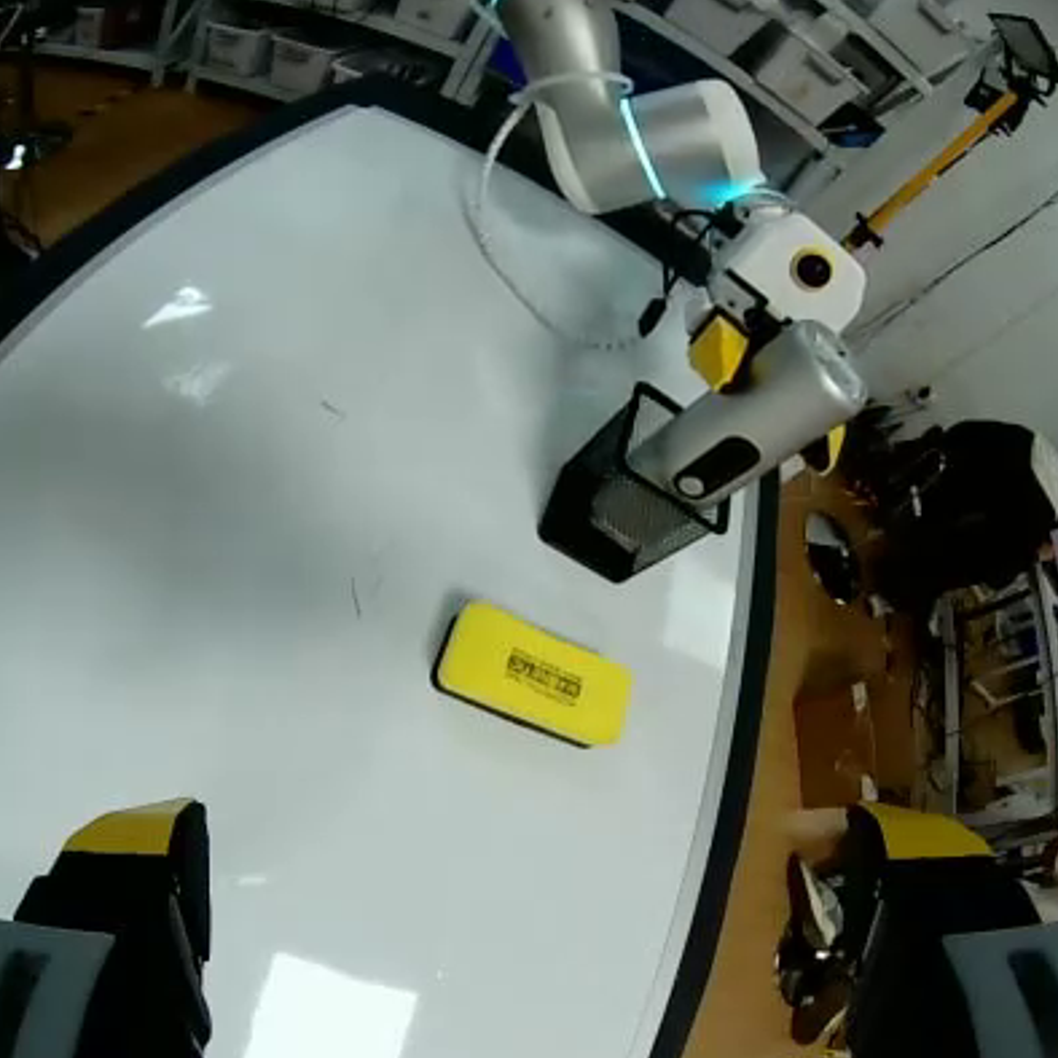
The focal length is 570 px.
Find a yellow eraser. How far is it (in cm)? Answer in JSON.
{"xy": [503, 664], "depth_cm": 29.6}
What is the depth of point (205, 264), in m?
0.33
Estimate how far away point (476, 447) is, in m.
0.37
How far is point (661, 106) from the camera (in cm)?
35.0
